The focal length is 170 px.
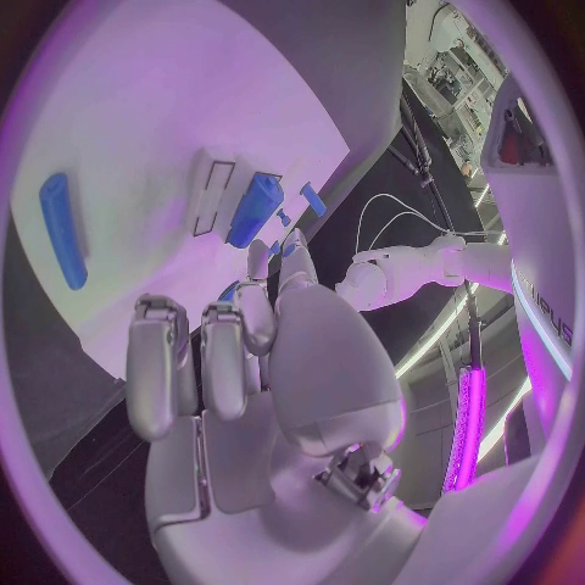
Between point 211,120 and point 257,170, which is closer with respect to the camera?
point 211,120

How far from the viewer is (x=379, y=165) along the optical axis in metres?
0.542

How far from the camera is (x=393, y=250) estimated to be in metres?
0.330

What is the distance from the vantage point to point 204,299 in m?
0.263

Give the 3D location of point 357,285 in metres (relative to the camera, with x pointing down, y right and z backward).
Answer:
(-0.011, 0.145, -0.319)

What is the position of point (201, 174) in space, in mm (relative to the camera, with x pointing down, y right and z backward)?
(-60, -54, -87)

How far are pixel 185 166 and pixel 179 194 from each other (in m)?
0.018

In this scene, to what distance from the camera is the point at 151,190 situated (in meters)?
0.070

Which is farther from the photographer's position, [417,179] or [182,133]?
[417,179]

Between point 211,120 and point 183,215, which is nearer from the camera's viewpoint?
point 211,120

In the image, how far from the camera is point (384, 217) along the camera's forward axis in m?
0.613

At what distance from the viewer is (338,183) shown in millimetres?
376

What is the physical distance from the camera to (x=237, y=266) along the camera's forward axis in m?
0.278

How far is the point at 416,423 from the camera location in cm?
174.0

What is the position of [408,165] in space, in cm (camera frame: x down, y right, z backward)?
(-40.7, 48.6, -47.4)

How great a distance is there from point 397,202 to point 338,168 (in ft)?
1.581

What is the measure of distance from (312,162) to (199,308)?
267 mm

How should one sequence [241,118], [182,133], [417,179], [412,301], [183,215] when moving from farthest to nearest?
[412,301] > [417,179] > [183,215] > [241,118] > [182,133]

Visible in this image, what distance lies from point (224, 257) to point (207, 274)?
0.030 metres

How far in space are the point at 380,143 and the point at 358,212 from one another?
305 millimetres

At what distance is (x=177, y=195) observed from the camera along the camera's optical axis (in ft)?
0.290

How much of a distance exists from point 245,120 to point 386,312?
1.197 metres

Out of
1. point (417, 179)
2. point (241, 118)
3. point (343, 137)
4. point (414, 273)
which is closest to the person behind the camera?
point (241, 118)
